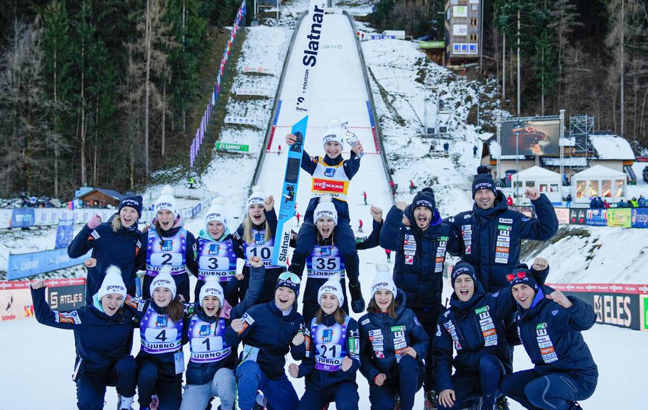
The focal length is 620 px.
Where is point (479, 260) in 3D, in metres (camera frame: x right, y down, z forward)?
(1.53, 0.54, 6.06)

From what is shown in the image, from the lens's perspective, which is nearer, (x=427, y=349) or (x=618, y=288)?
(x=427, y=349)

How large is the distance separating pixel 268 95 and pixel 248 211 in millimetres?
42801

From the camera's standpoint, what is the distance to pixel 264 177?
35976mm

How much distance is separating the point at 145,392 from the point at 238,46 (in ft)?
182

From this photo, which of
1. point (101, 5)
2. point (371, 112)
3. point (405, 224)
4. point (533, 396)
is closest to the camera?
point (533, 396)

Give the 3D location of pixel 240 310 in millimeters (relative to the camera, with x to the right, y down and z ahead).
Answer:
(-763, 956, 5638)

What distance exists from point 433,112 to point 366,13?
37.6 meters

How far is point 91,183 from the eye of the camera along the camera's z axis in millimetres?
35765

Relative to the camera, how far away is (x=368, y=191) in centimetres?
3357

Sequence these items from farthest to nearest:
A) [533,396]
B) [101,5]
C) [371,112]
[371,112]
[101,5]
[533,396]

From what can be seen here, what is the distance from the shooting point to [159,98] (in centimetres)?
3680

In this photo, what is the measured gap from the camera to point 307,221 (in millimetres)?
6369

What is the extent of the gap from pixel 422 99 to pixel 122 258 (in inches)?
1754

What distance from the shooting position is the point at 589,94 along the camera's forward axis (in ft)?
159

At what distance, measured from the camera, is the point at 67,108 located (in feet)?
103

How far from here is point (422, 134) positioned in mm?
43463

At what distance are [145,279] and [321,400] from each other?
7.62 ft

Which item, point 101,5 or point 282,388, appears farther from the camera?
point 101,5

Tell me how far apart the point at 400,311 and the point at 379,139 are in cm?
3595

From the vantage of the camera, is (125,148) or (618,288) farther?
(125,148)

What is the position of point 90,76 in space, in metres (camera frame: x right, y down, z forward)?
(-12.23, -6.76, 32.75)

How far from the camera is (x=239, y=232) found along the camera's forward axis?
6.62 meters
